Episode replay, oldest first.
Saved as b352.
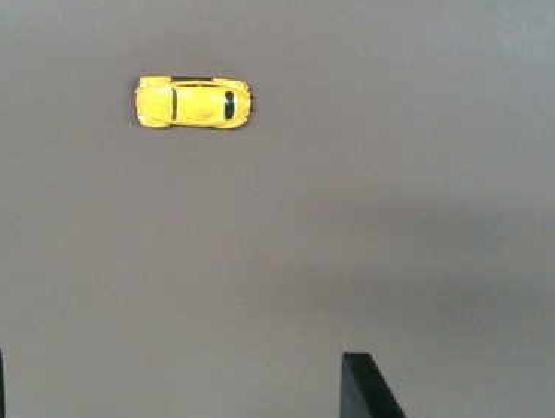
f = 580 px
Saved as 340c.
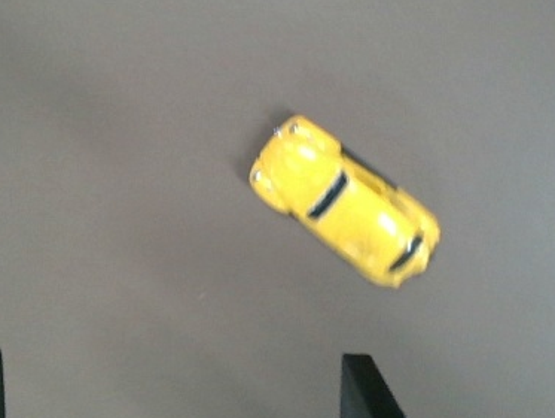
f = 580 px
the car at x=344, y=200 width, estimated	4 centimetres.
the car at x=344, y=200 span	10 centimetres.
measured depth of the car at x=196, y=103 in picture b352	52 centimetres.
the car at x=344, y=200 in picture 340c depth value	28 centimetres.
